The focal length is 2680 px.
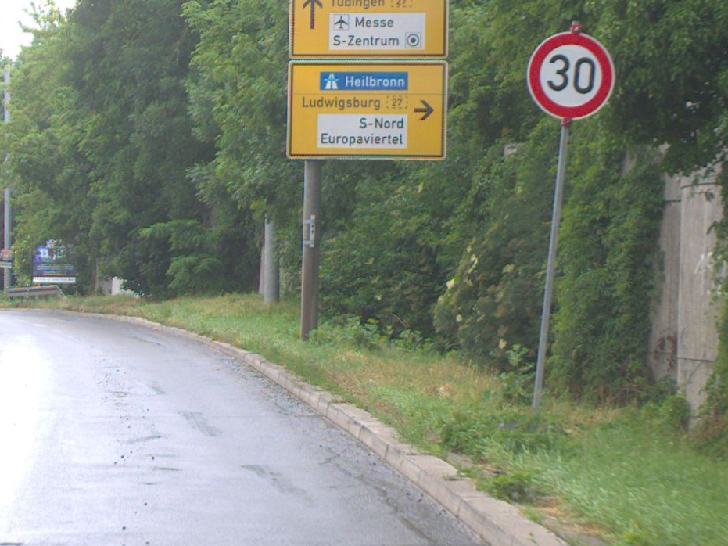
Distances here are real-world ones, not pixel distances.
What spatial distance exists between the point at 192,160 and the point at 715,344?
163 feet

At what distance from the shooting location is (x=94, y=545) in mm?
13344

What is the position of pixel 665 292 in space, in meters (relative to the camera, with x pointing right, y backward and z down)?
(3.02, -27.08, 0.19)

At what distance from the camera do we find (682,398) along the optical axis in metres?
26.5

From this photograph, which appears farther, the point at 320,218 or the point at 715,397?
the point at 320,218

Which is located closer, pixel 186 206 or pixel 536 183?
pixel 536 183

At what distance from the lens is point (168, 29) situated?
69.9m

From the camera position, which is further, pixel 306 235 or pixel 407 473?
pixel 306 235

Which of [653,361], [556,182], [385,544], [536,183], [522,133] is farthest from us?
[522,133]

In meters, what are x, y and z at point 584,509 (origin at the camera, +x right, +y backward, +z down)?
(1.16, -14.26, 1.24)

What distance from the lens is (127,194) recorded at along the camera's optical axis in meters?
78.0

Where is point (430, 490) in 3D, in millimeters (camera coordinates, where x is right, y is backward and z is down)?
(408, -16580, 1336)

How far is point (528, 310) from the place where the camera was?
112 ft

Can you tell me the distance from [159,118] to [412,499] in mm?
56932

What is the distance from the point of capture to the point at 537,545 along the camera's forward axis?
1285 centimetres

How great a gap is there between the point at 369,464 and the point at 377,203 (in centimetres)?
3013

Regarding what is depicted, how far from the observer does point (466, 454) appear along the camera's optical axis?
17873mm

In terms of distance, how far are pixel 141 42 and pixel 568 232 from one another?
3840cm

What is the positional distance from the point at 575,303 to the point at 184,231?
134 ft

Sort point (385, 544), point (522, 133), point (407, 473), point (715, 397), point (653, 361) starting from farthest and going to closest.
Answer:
point (522, 133) > point (653, 361) > point (715, 397) > point (407, 473) > point (385, 544)

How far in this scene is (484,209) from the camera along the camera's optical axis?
42968mm

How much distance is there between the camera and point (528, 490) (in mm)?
14758

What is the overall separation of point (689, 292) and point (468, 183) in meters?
17.8
